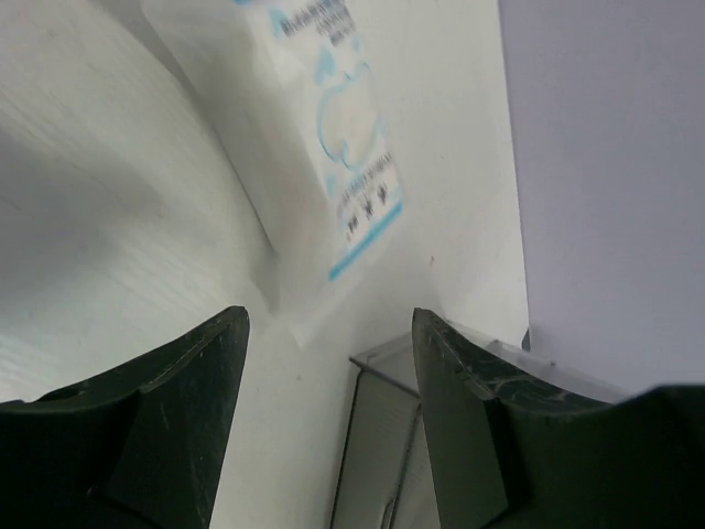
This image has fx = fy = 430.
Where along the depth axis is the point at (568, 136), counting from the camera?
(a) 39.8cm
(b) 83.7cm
a
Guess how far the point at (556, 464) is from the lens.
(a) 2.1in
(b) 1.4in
a
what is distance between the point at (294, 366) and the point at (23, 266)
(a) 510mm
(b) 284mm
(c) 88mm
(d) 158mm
d
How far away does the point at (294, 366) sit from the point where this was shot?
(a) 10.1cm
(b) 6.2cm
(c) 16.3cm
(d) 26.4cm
d
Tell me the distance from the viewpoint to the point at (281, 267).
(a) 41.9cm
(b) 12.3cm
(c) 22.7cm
c
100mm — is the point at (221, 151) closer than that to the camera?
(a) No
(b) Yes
a
